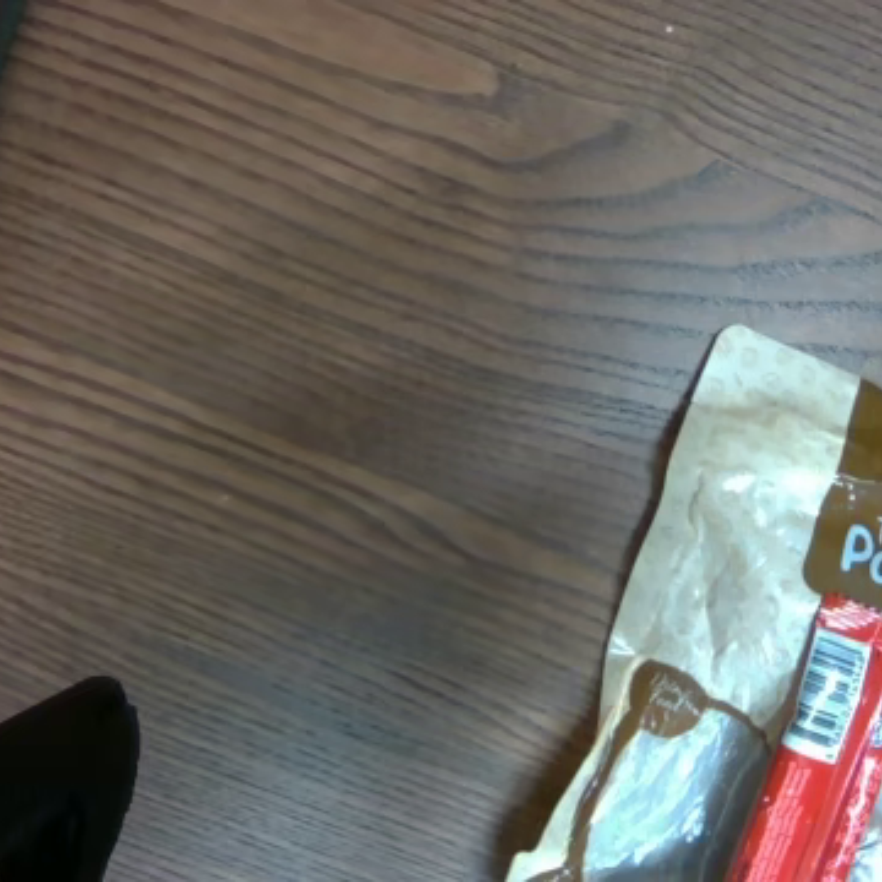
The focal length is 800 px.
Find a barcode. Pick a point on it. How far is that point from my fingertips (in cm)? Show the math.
Where the fingertips would meet: at (536, 724), depth ~ 9.5 cm
Barcode: at (839, 657), depth ~ 21.0 cm
Forward = object depth - fingertip depth = 21.0 - 9.5 = 11.5 cm
Right of the fingertips ~ 7.9 cm
Down from the fingertips ~ 2.3 cm
Straight-line distance = sqrt(forward**2 + right**2 + down**2) = sqrt(11.5**2 + 7.9**2 + 2.3**2) = 14.1 cm
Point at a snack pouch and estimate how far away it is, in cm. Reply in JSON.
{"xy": [861, 498], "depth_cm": 21.9}
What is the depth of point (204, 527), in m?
0.237
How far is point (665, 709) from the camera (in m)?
0.228
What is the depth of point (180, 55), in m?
0.226
